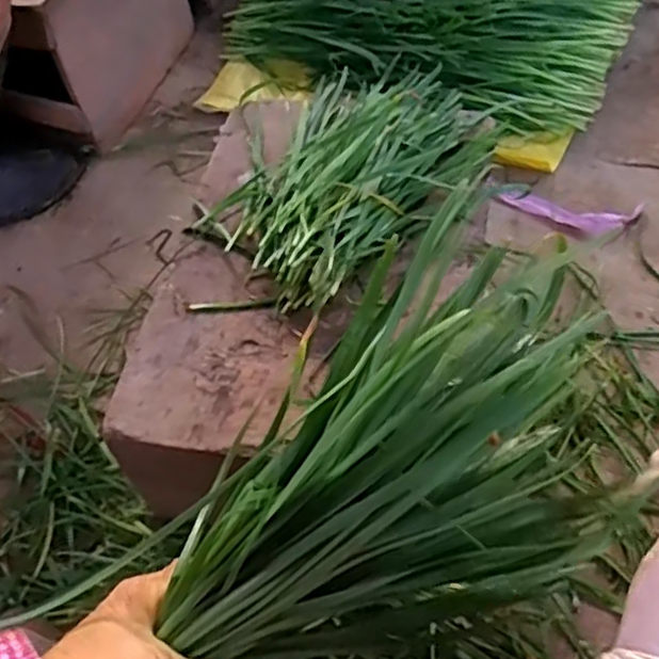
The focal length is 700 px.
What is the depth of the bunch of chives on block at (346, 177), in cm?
68.4
